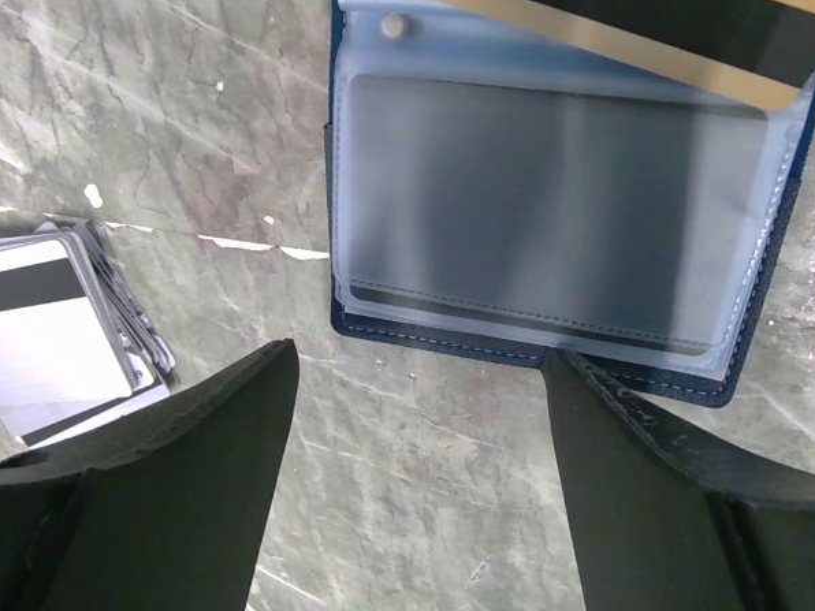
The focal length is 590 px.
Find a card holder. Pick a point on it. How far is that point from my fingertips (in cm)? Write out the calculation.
Where the fingertips would meet: pixel (421, 356), depth ≈ 14.9 cm
Card holder: pixel (561, 193), depth ≈ 12.5 cm
Ahead = object depth − fingertip depth = 12.5 − 14.9 = -2.4 cm
Right of the fingertips ≈ 3.1 cm
Down from the fingertips ≈ -3.7 cm
Distance = √(ahead² + right² + down²) = √((-2.4)² + 3.1² + (-3.7)²) = 5.4 cm
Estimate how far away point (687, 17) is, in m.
0.100
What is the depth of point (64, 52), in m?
0.162
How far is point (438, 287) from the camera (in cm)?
14.2
